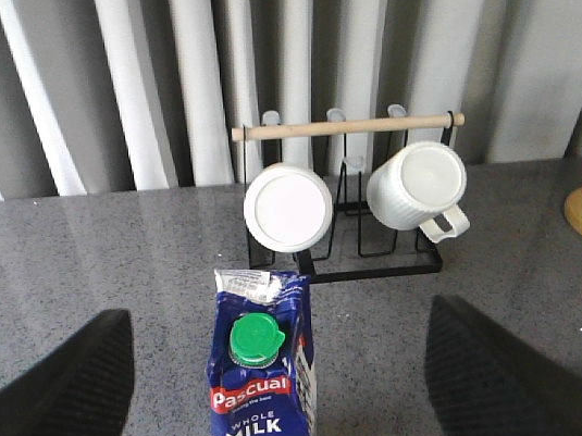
The camera sees the spot at 60,207 at a depth of 749 millimetres.
The Euclidean distance from the spot at 530,313 to the spot at 69,314 measures 511 millimetres.
From where the picture was taken, the spot at 330,332 is about 580 millimetres away.
